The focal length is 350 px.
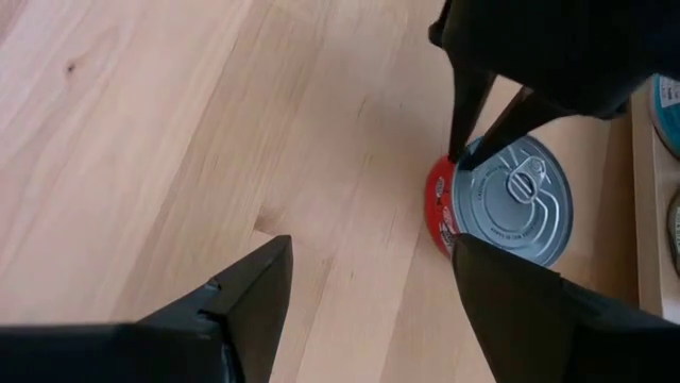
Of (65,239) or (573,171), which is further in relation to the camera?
(573,171)

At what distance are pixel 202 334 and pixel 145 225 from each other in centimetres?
14.3

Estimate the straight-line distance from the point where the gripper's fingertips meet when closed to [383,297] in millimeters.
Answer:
101

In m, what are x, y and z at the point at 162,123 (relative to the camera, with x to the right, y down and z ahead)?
(-0.092, -0.036, 0.180)

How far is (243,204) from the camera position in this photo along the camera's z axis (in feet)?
0.61

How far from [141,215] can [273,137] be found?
3.09 inches

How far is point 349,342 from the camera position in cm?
19.0

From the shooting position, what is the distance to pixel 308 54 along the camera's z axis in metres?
0.21

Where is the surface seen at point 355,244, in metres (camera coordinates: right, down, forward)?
(0.011, 0.030, 0.199)

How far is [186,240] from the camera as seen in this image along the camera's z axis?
175 mm

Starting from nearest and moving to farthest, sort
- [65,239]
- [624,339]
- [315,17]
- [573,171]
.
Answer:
1. [624,339]
2. [65,239]
3. [315,17]
4. [573,171]

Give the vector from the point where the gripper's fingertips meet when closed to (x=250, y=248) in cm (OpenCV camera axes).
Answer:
(-5.7, 1.1, 7.4)

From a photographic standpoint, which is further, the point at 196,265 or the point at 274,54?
the point at 274,54

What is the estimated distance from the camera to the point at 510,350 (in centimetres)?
7.7

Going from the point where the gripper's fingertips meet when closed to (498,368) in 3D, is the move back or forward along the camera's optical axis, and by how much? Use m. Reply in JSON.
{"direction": "back", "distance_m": 0.027}

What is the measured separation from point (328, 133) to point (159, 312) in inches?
6.14

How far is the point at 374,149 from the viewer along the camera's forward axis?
8.33 inches

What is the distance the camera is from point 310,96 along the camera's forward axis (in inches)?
8.08

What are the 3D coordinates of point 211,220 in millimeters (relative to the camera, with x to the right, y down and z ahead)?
(-65, 15, 180)

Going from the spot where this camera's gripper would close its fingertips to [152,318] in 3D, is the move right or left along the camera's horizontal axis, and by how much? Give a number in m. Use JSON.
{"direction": "left", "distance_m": 0.043}

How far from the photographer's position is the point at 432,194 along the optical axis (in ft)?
0.66

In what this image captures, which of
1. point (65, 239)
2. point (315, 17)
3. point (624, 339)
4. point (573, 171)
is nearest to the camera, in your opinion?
point (624, 339)

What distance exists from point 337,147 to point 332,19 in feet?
0.27

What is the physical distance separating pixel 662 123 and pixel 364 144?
0.629ft

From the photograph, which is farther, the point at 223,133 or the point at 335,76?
the point at 335,76

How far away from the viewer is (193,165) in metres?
0.18
